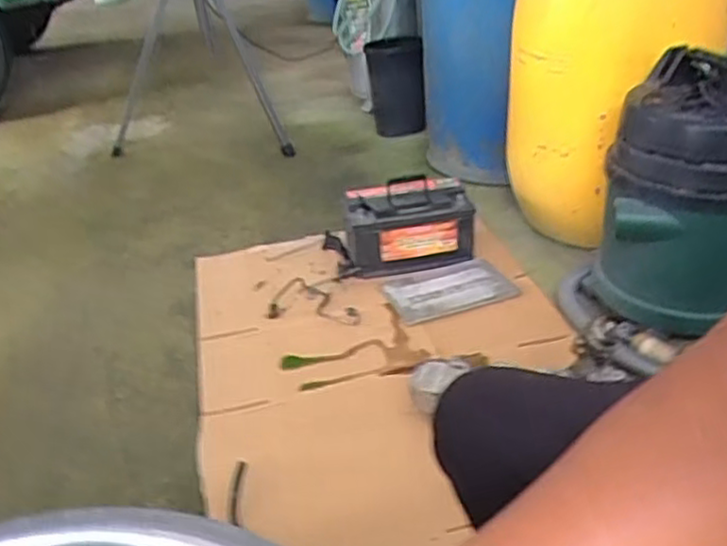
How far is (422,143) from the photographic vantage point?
8.720ft

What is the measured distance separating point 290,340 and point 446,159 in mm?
945

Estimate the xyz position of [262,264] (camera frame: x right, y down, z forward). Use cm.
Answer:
(-26.1, -2.3, 185.7)

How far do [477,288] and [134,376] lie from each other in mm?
790

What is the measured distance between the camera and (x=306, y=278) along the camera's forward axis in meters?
1.778

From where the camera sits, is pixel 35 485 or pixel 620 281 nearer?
pixel 35 485

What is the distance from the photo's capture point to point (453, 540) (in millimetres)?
1086

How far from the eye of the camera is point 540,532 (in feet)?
1.086

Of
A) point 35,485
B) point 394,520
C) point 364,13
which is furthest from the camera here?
point 364,13

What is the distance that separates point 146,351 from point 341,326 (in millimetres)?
432

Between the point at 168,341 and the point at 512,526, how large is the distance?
1364mm

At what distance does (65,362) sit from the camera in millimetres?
1549

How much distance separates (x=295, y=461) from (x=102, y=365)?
0.557 metres

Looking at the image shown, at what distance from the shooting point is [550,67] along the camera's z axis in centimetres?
155.8

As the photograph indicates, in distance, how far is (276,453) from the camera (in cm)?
124.8

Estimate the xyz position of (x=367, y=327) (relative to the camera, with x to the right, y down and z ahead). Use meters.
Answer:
(0.009, 0.119, 1.559)

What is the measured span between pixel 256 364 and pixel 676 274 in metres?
0.850

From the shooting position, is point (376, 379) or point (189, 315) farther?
point (189, 315)

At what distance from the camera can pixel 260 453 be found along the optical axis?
124.2 centimetres

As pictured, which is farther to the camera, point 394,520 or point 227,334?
point 227,334

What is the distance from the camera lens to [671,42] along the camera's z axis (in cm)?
152.1

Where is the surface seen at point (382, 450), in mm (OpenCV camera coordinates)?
(34, 310, 1252)

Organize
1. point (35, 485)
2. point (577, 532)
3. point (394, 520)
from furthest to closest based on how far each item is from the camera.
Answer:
1. point (35, 485)
2. point (394, 520)
3. point (577, 532)
